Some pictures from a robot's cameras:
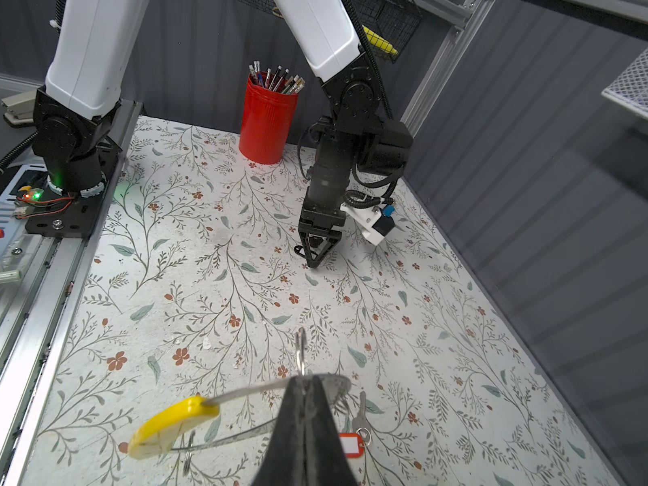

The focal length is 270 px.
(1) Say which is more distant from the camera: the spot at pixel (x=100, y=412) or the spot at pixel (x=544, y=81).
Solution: spot at pixel (x=544, y=81)
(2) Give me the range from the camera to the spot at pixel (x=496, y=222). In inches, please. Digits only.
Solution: 25.2
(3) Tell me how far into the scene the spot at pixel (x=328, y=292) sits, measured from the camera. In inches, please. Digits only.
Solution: 17.9
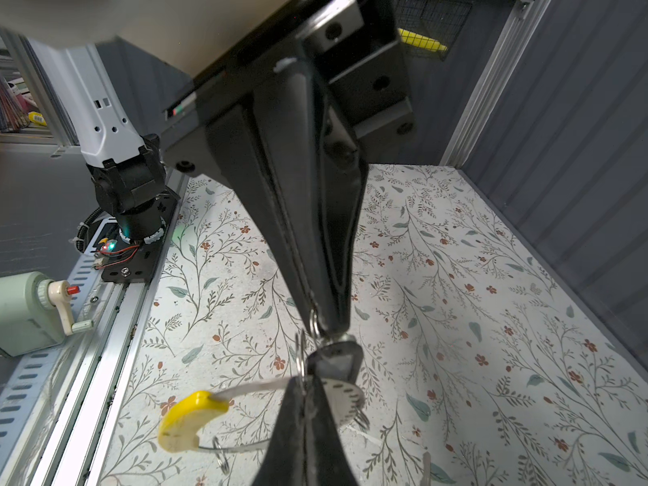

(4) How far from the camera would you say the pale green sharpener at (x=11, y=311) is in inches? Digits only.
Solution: 10.4
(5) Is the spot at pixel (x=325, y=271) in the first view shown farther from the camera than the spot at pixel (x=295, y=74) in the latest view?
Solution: Yes
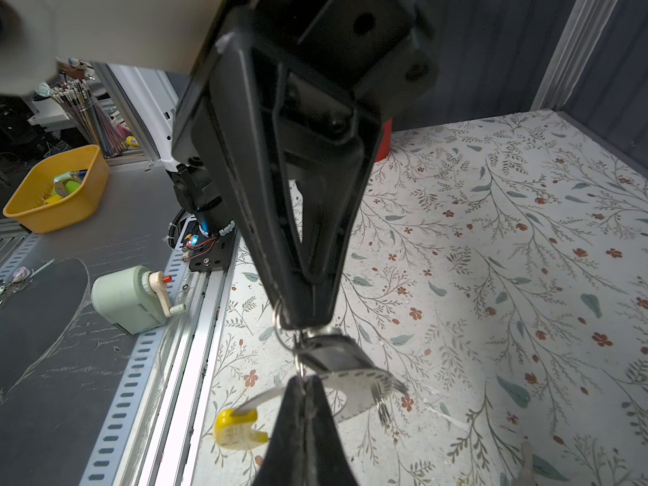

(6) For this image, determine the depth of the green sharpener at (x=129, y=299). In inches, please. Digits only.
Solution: 13.3
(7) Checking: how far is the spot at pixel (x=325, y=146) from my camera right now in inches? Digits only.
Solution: 4.0
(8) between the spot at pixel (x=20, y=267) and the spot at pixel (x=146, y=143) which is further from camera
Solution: spot at pixel (x=146, y=143)
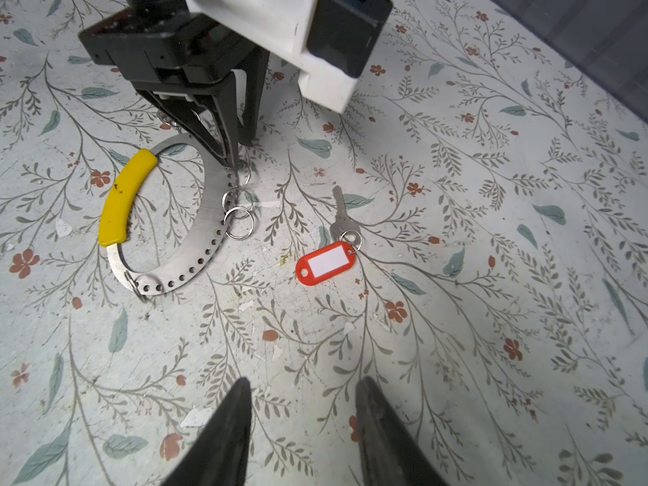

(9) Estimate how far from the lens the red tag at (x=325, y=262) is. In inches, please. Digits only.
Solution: 8.3
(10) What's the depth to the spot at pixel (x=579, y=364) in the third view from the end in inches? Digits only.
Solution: 16.9
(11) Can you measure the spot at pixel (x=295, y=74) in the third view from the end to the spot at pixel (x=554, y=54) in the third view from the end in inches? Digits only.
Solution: 29.6
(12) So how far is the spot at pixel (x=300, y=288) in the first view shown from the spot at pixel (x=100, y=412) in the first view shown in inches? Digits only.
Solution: 10.6
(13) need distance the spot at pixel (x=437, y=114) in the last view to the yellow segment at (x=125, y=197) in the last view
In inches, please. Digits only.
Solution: 11.9
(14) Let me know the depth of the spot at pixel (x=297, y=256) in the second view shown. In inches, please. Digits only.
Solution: 3.5
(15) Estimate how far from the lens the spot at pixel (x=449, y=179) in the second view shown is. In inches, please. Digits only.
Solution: 29.7
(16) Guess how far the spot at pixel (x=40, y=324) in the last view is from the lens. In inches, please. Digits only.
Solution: 6.5
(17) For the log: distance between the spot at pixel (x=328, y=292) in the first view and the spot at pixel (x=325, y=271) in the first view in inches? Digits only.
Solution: 1.6
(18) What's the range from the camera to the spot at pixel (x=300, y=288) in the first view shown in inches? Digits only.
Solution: 17.2
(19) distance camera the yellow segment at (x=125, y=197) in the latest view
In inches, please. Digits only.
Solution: 7.8
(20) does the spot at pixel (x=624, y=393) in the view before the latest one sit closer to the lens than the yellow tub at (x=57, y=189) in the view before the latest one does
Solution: Yes
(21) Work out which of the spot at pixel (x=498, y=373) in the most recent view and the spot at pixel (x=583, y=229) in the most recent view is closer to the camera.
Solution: spot at pixel (x=498, y=373) in the most recent view
